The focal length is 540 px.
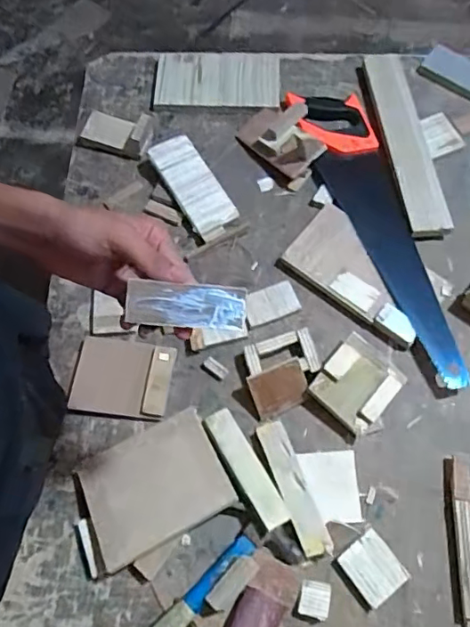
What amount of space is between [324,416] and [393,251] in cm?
27.1

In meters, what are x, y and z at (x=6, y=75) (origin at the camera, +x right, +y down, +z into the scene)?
(-0.943, -0.986, 2.225)

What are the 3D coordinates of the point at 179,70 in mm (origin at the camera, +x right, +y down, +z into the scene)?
(-99, -435, 951)

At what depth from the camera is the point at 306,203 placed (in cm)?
83.0

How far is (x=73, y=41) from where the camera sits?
2.30 metres

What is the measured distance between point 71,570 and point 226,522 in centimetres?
18.7

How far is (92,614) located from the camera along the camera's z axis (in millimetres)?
628

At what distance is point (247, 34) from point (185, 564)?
7.450 ft

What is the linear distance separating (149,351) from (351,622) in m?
0.41

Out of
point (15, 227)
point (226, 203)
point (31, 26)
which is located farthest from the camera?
point (31, 26)

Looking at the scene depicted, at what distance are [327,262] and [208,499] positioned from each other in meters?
0.35

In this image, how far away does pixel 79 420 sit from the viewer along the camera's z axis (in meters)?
0.71

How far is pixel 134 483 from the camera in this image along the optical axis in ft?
2.13

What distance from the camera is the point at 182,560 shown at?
2.118 feet

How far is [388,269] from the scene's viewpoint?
2.559 feet

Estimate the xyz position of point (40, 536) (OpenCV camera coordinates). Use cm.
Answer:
(-23.0, 26.4, 65.6)

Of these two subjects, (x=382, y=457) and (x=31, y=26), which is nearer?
(x=382, y=457)

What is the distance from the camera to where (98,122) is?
0.90 meters

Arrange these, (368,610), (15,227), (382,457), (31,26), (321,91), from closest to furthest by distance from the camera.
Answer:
(15,227)
(368,610)
(382,457)
(321,91)
(31,26)

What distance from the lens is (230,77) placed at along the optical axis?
36.34 inches

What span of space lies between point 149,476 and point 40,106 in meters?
1.92

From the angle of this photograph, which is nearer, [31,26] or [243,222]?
[243,222]

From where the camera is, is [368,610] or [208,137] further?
[208,137]
